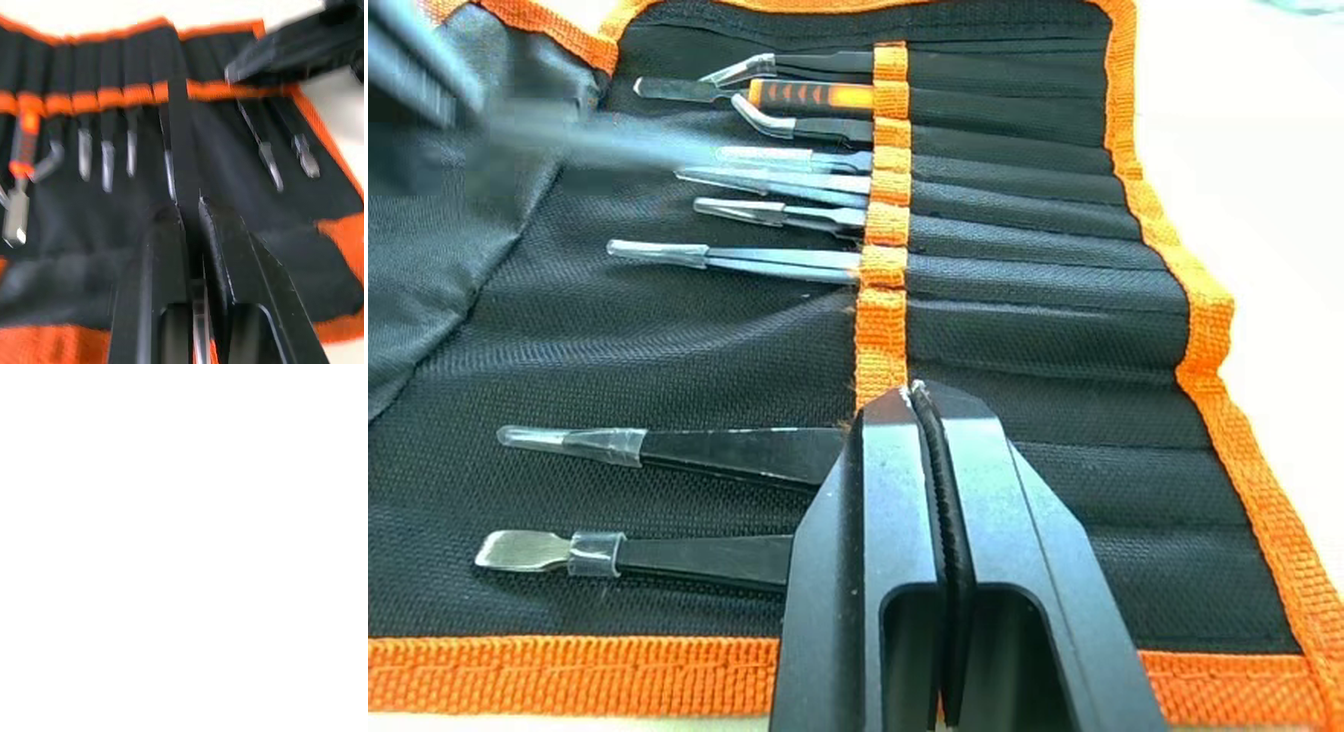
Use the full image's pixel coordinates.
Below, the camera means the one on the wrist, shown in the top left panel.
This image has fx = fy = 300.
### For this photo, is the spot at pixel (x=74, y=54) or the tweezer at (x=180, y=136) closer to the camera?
The tweezer at (x=180, y=136)

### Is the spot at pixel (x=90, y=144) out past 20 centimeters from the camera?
Nope

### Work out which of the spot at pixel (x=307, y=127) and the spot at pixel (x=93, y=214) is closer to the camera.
The spot at pixel (x=93, y=214)

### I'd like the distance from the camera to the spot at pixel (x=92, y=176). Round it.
15 centimeters

